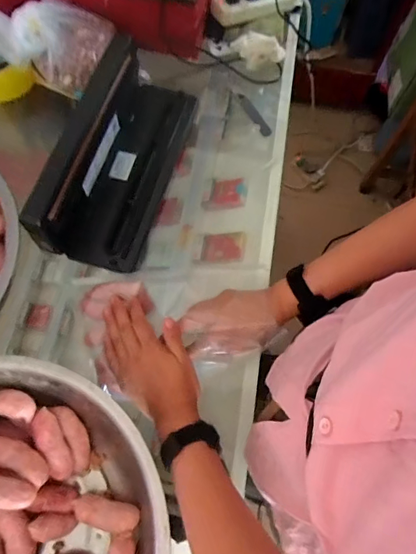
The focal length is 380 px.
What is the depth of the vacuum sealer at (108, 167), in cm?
59.9
